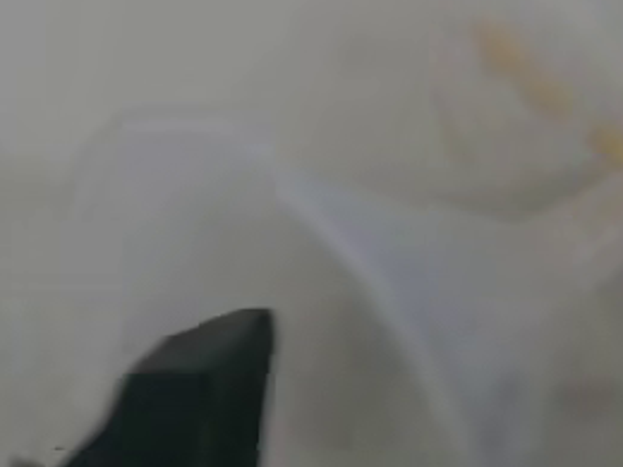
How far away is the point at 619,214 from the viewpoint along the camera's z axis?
0.122 m

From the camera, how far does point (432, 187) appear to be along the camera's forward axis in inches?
4.84

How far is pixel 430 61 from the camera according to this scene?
0.128 metres

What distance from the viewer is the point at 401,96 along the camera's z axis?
126 mm

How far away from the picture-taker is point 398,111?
0.125 metres

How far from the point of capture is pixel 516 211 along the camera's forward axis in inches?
4.87

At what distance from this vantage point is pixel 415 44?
0.129 m
